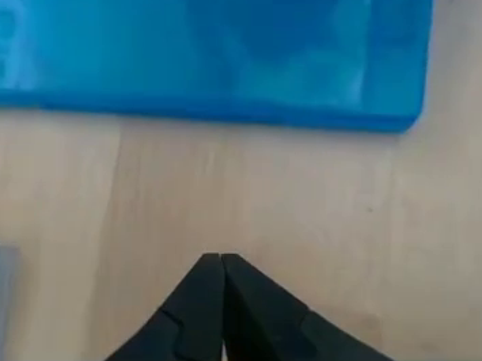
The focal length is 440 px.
How much does the wrist need to advance for the fingertips to be even with the blue case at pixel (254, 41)? A rough figure will do.
0.06m.

Where does the blue case sit, left or right, with respect to the gripper?
Right.

Please report the up or down distance, in the wrist camera image, between the gripper's pointing line and the blue case. A rough figure will do.
Up by 0.05m.

